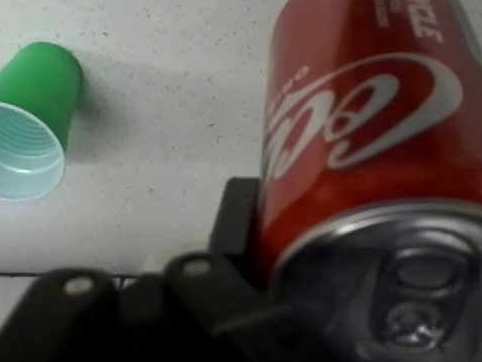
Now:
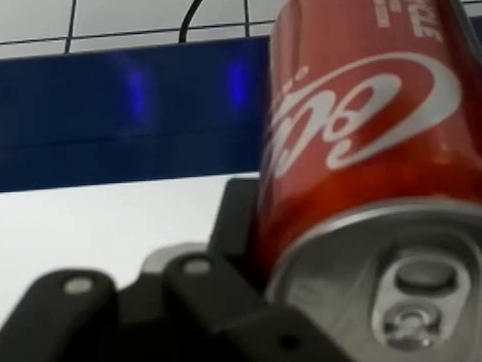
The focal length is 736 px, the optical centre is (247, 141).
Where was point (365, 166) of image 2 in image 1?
moved
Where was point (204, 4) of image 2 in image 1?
out of view
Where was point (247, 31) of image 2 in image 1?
out of view
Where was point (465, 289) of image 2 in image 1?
moved
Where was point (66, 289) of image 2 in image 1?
on the gripper
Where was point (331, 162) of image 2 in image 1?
moved
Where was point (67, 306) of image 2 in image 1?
on the gripper
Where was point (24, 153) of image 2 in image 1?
out of view
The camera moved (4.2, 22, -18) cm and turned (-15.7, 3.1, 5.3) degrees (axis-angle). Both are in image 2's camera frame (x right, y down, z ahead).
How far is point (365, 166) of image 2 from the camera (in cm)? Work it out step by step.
Same point in image 1: it moved, so can't triangulate
Depth ≈ 12.6 cm
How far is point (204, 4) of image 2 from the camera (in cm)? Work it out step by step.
Same point in image 1: out of view, so can't triangulate
Depth ≈ 84.3 cm
